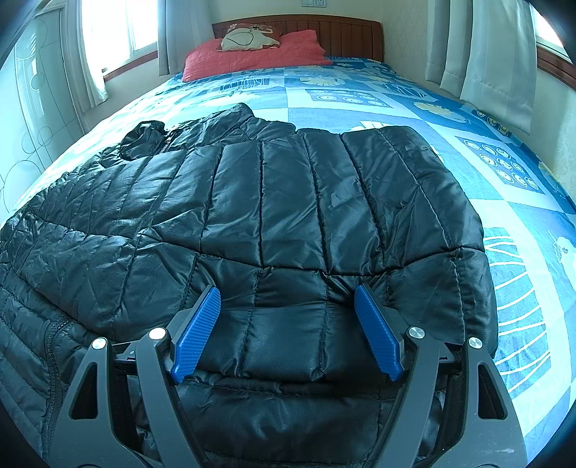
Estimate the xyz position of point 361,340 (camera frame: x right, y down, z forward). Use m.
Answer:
(0.035, 0.050, 0.092)

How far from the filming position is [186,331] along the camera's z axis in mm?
71

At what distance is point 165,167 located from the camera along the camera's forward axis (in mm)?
172

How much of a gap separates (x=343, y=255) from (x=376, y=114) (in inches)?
11.87

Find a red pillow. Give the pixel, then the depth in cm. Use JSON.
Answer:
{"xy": [251, 54], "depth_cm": 85.2}

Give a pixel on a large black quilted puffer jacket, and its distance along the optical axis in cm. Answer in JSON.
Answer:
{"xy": [274, 208], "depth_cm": 13.7}

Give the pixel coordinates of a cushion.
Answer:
(248, 36)

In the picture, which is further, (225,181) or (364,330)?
(225,181)

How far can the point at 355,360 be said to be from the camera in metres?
0.085

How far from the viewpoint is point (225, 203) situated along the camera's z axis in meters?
0.141

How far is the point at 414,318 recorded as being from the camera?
88 mm

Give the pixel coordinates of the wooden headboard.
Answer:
[345,32]

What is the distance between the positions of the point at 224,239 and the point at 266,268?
1.18 inches

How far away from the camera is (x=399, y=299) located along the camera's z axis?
0.099 meters

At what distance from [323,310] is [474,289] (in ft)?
0.256

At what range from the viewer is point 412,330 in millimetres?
67

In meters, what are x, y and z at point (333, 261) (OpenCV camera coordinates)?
(0.024, 0.015, 0.116)

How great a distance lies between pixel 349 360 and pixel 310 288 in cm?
4.1

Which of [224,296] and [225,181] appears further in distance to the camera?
[225,181]

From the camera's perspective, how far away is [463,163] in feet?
0.686

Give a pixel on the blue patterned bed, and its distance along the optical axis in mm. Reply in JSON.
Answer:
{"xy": [450, 151], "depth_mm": 232}
